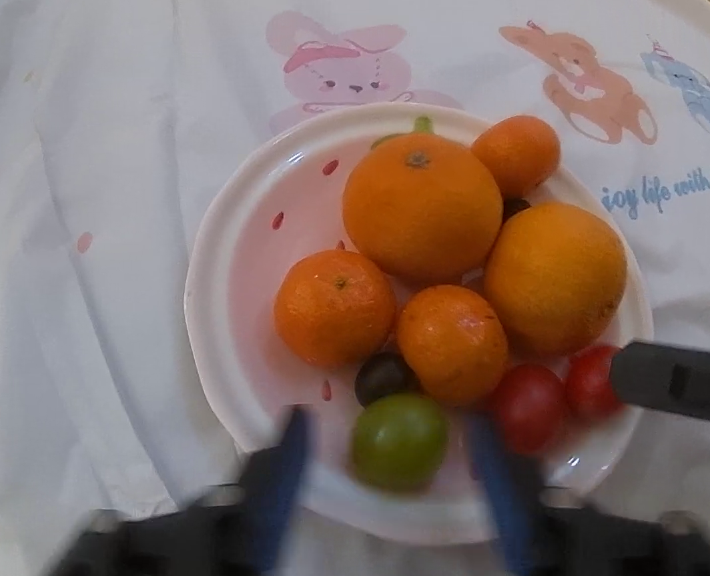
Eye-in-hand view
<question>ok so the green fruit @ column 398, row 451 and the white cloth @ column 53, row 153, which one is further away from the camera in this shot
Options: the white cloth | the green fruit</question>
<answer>the white cloth</answer>
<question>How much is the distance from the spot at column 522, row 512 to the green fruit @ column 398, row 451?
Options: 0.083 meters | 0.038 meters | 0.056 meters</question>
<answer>0.056 meters</answer>
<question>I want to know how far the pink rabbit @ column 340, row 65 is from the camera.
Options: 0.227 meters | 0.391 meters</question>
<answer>0.227 meters</answer>
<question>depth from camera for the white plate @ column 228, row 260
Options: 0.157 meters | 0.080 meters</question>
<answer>0.157 meters</answer>
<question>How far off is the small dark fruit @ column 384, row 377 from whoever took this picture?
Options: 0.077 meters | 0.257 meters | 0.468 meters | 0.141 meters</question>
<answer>0.141 meters</answer>
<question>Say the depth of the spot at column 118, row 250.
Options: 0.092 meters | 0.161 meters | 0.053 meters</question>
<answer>0.161 meters</answer>
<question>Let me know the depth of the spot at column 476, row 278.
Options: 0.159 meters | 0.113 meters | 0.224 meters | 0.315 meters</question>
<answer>0.159 meters</answer>
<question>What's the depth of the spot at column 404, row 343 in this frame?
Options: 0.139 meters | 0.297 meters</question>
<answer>0.139 meters</answer>
